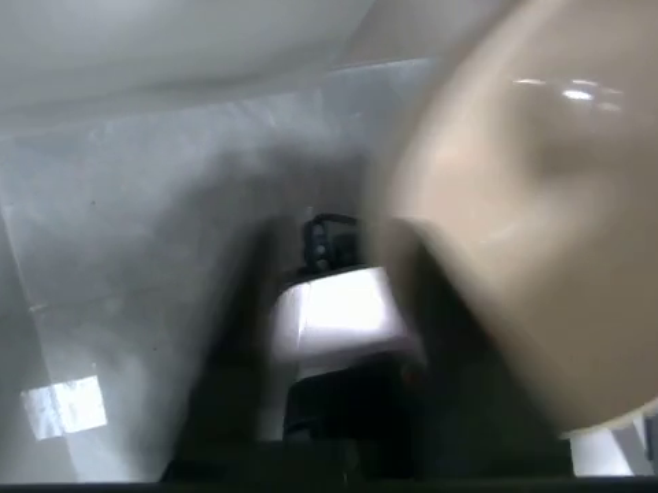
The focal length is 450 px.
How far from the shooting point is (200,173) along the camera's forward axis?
60.1 cm

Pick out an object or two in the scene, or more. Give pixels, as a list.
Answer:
- bowl [591, 234]

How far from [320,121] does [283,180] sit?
9.5 cm

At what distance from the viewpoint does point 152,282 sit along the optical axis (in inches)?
24.30

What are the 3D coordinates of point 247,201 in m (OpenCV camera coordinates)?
(-0.115, -0.062, 0.620)

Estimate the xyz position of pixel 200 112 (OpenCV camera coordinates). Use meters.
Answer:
(-0.172, -0.178, 0.589)

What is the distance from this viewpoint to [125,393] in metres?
0.643

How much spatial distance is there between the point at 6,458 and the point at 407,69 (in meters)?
0.722

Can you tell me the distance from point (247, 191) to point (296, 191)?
6.9 centimetres

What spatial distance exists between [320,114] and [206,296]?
0.994ft

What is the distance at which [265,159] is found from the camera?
613mm

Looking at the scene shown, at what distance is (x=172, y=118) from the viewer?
58.2cm

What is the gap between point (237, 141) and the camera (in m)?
0.602

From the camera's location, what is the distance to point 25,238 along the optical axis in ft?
1.889

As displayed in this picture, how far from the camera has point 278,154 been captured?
616 millimetres

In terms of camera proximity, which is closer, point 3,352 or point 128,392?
point 3,352

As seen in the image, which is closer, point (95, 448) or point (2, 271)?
point (2, 271)
